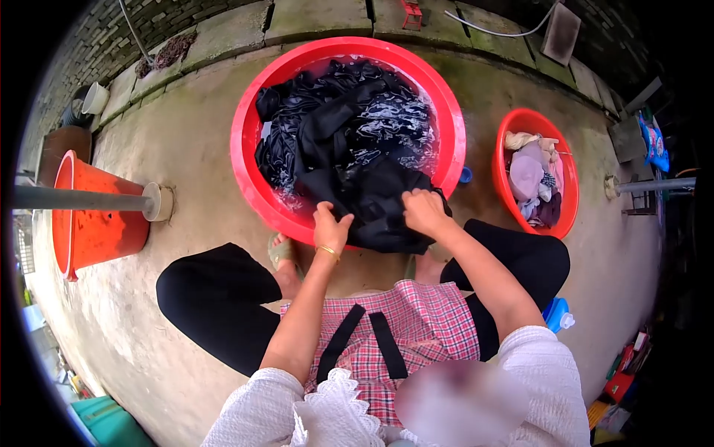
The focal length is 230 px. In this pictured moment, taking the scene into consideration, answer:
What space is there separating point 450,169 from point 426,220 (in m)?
0.262

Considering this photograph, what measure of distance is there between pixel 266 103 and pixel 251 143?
0.138m

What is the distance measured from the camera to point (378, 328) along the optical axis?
1.341 feet

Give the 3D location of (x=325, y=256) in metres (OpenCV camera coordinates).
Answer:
(-0.072, 0.066, 0.432)

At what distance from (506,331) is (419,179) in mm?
419

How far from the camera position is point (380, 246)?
507mm

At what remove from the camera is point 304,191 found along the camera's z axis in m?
0.576

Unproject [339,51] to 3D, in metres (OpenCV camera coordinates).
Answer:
(-0.085, -0.628, 0.675)

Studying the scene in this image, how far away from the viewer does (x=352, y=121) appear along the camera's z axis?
660 millimetres

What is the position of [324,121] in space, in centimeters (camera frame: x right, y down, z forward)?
(-11.3, -29.5, 62.3)

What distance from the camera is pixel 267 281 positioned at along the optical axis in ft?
1.795

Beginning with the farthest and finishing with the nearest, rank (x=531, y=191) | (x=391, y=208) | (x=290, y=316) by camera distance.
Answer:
(x=531, y=191) → (x=391, y=208) → (x=290, y=316)

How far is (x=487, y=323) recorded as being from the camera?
32.7 centimetres

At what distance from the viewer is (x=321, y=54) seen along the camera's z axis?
2.193ft

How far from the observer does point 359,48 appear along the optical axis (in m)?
0.675

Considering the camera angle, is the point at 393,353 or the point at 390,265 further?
the point at 390,265

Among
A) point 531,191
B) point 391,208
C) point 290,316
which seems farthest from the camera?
point 531,191

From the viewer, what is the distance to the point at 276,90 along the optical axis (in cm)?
60.5

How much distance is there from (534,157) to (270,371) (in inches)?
40.53

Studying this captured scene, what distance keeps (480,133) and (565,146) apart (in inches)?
18.39

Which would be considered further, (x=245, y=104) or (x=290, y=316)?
(x=245, y=104)

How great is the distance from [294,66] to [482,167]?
80.2 centimetres
